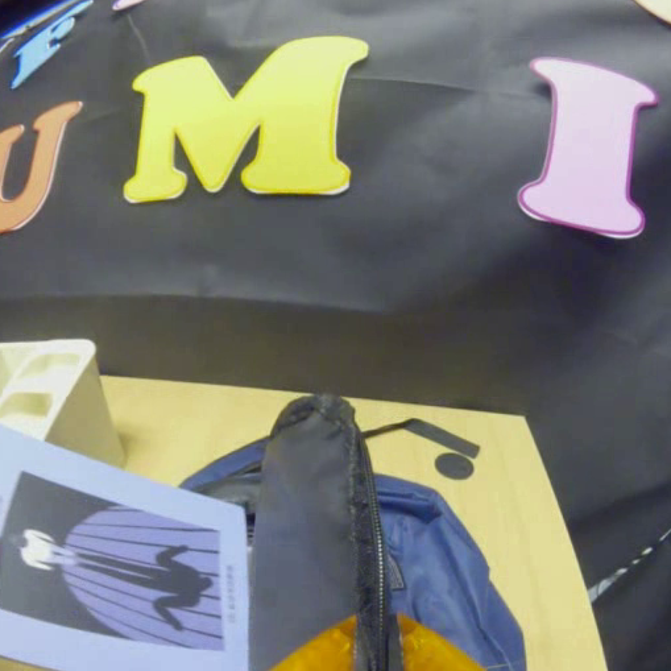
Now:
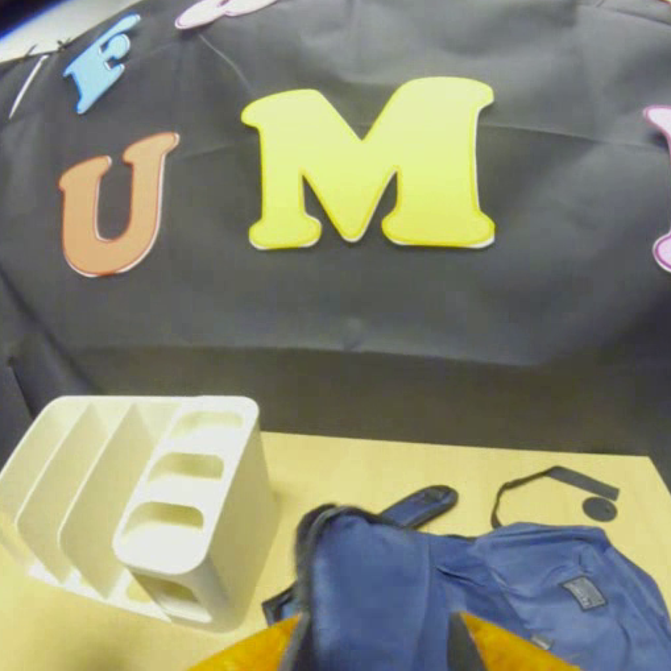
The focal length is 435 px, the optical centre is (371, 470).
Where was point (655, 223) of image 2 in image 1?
[524, 170]
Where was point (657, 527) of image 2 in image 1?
[517, 493]
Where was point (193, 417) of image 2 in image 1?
[43, 359]
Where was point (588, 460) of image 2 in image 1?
[452, 415]
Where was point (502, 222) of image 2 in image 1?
[360, 169]
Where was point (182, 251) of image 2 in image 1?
[69, 207]
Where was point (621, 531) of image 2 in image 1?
[473, 493]
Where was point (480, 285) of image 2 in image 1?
[335, 231]
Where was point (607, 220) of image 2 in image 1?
[469, 166]
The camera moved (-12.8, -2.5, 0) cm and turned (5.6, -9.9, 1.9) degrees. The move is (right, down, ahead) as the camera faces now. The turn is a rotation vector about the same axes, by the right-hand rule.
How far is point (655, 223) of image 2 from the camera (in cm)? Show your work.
In image 1: (524, 170)
Lens distortion: too large to triangulate
Depth by eye ≈ 40.2 cm
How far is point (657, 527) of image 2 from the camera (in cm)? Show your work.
In image 1: (517, 493)
Lens distortion: too large to triangulate
Depth by eye ≈ 57.3 cm
